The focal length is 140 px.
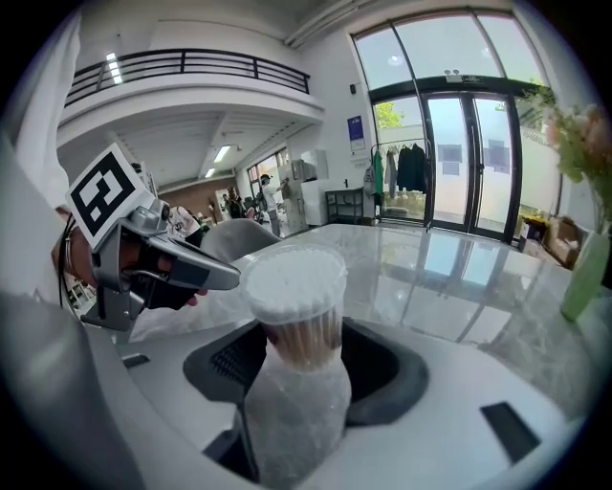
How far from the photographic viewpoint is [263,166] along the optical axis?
4748 millimetres

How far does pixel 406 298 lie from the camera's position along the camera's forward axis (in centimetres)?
16.4

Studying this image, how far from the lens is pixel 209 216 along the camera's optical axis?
515.7cm

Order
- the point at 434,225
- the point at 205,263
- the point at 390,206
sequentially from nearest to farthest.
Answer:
the point at 205,263
the point at 434,225
the point at 390,206

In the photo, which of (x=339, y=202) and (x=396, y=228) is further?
(x=339, y=202)

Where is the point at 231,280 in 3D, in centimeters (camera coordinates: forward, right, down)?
(14.3, -7.8, 3.3)

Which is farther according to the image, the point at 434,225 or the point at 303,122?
the point at 303,122

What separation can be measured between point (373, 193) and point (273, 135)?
334.3cm

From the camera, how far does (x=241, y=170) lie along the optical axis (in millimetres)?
5249

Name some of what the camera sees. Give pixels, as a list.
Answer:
- container (297, 298)

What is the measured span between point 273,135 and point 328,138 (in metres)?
1.874

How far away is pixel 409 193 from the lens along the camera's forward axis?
2266mm

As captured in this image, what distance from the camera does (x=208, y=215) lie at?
5.134 meters

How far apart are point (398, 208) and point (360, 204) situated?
0.811m

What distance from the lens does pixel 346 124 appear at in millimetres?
2229

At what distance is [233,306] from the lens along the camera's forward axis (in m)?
0.204

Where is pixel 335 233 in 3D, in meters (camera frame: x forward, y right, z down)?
(0.438, 0.092, -0.051)

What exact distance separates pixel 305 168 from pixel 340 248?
10.764ft
